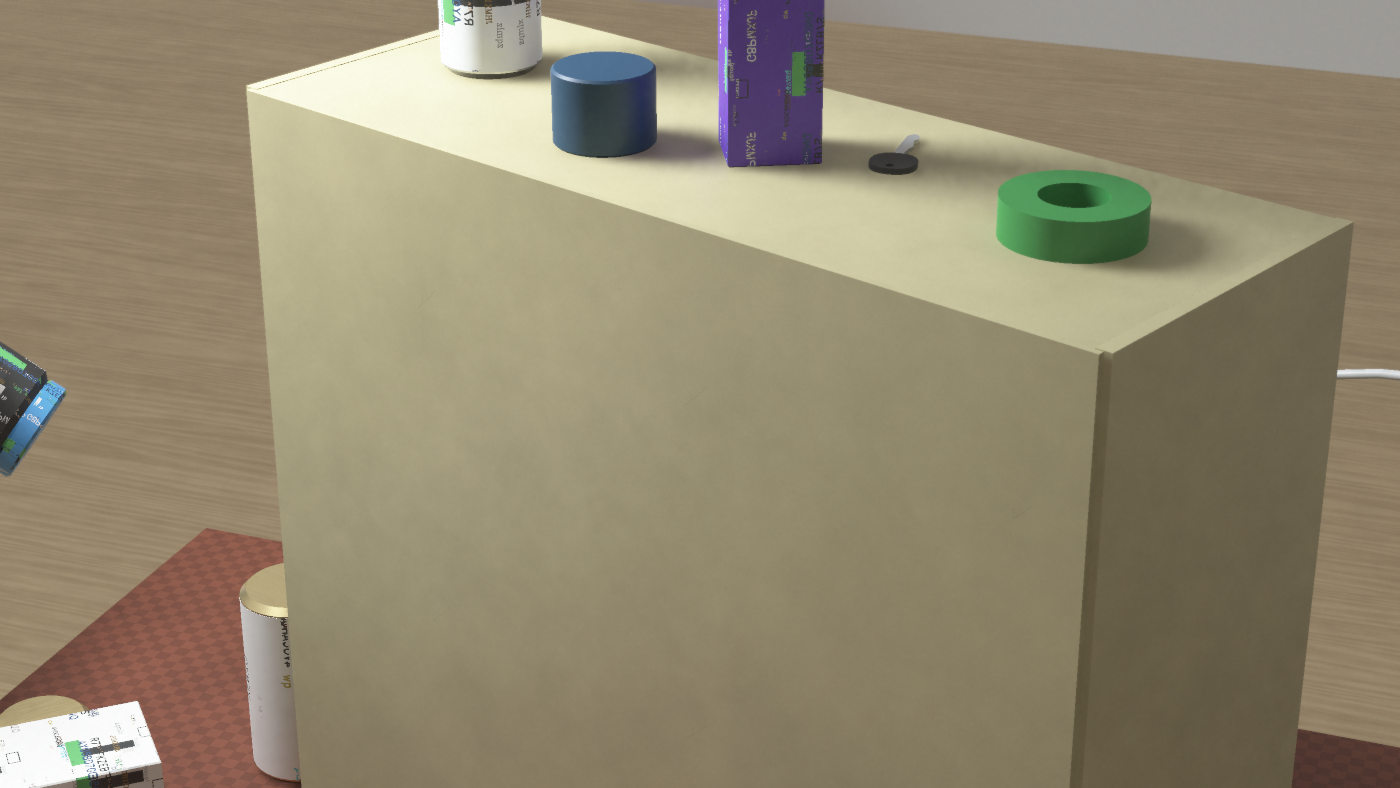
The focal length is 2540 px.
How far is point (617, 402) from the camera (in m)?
1.189
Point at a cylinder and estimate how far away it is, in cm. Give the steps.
Location: (604, 104)
Endpoints: (552, 104), (656, 104)
Apparent size = 656 - 552 = 104 px
Actual size ≈ 4.9 cm
Depth = focal length × actual size / apparent size = 2540 × 4.9 / 104 = 119.7 cm
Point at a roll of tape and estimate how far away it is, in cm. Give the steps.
Location: (1073, 216)
Endpoints: (997, 217), (1149, 217)
Apparent size = 1149 - 997 = 152 px
Actual size ≈ 6.4 cm
Depth = focal length × actual size / apparent size = 2540 × 6.4 / 152 = 106.9 cm
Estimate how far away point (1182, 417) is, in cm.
105.1
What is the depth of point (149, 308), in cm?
446.9
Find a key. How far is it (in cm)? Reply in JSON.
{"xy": [896, 159], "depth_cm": 119.3}
